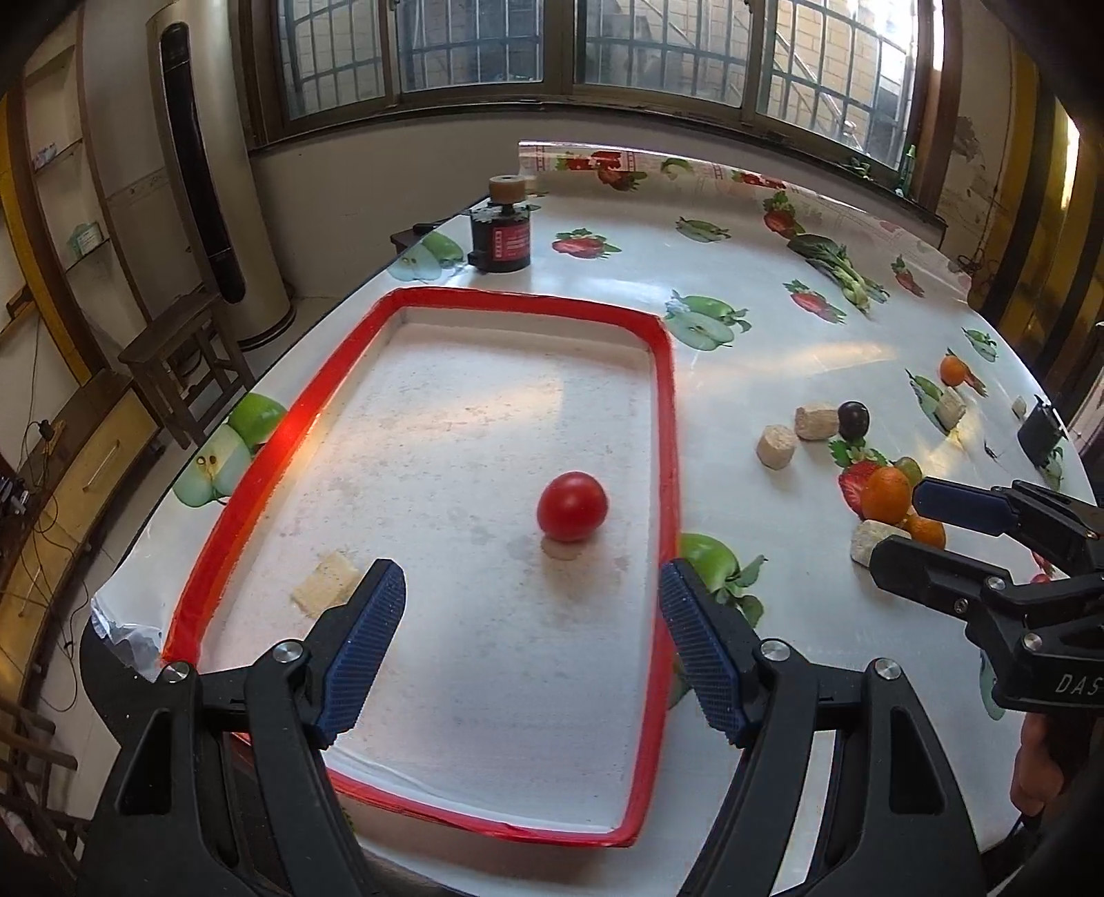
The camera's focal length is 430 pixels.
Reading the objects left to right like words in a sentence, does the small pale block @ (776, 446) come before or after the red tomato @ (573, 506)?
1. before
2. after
2
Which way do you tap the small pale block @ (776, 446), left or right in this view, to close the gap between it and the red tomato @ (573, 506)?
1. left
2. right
1
